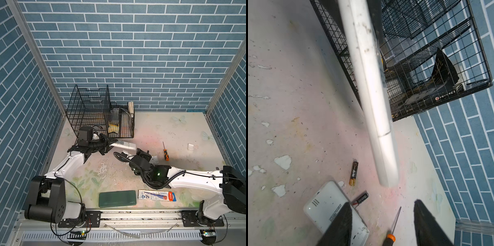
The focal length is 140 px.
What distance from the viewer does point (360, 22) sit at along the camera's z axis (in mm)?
76

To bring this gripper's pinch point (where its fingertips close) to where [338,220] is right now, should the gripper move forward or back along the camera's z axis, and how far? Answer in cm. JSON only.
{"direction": "back", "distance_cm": 1.7}

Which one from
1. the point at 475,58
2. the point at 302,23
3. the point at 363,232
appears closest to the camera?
the point at 363,232

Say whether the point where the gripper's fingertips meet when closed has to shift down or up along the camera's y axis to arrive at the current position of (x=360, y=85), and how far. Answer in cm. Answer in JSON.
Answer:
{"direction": "up", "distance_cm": 7.5}

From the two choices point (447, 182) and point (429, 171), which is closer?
point (429, 171)

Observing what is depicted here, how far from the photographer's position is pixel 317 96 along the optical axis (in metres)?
0.271

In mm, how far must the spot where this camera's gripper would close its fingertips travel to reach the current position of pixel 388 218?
276

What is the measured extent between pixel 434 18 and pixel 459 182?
611mm

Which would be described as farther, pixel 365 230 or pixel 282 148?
pixel 365 230

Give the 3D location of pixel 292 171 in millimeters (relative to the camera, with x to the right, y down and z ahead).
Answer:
(-114, 66, 209)

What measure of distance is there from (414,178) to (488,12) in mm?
497

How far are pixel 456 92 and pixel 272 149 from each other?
291 millimetres

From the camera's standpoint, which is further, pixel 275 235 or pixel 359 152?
pixel 359 152

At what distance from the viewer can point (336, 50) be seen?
13.10 inches

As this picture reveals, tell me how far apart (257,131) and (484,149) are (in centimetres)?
64.8

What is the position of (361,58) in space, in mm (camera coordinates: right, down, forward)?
(-5, -34, 80)

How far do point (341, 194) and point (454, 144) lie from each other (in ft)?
1.635

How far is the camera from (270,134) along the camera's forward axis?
20.3 cm

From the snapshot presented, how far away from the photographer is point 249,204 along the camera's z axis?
0.557 feet

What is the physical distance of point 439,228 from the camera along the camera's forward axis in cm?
6.6

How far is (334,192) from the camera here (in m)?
0.227

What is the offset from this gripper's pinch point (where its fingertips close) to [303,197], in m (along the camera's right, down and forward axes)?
(-0.105, 0.049, 0.118)

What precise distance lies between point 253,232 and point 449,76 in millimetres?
346

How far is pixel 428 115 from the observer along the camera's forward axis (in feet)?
1.834

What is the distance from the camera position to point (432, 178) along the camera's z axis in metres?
0.545

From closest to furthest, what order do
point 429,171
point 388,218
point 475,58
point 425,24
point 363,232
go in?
point 363,232 < point 388,218 < point 475,58 < point 425,24 < point 429,171

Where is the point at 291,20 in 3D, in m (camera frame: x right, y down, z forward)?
(-0.145, -0.178, 0.277)
